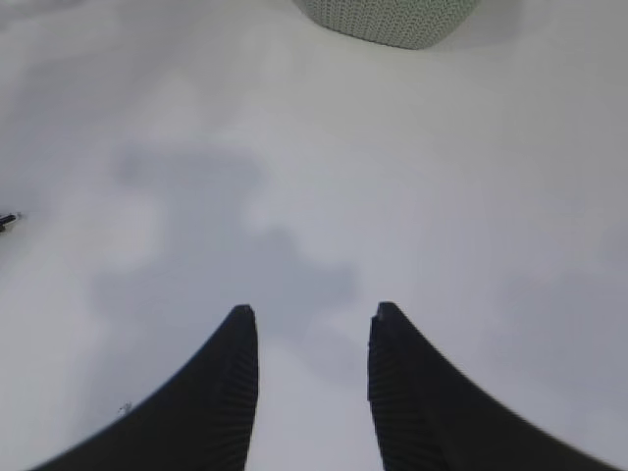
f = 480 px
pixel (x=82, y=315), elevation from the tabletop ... 0.0 cm
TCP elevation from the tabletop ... 19.3 cm
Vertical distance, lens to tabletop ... 31.5 cm
